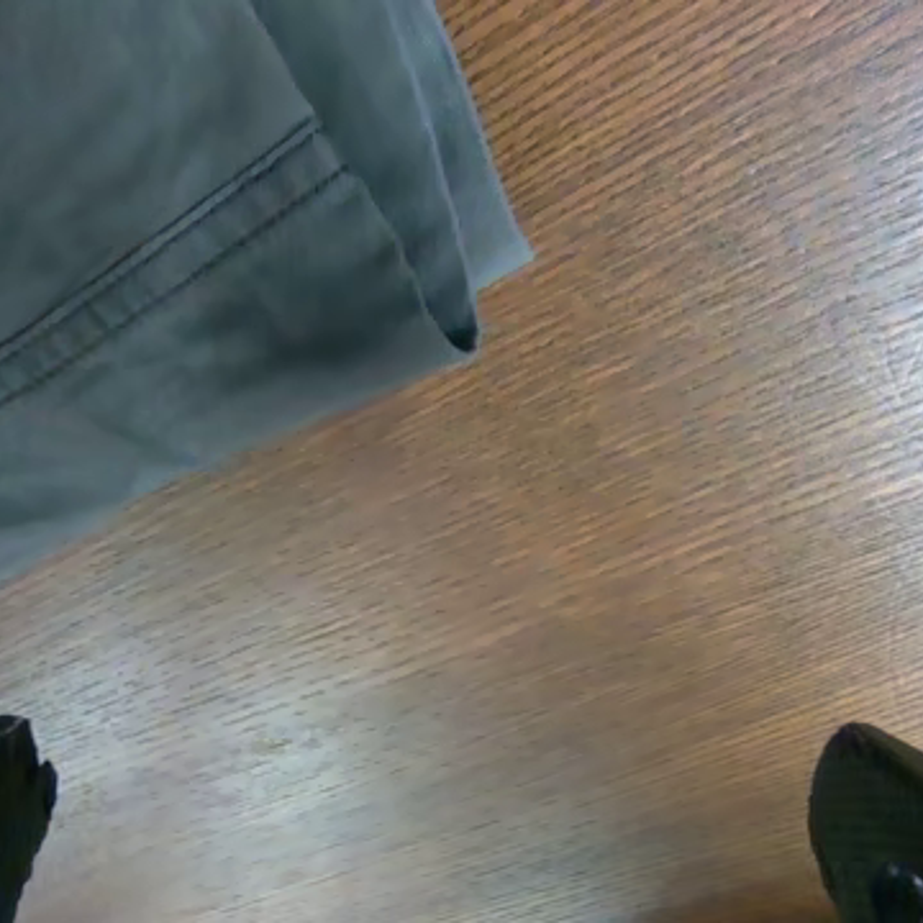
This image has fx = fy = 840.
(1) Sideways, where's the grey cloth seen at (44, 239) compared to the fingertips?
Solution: 7 cm to the left
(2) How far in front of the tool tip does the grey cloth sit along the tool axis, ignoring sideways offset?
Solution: about 8 cm
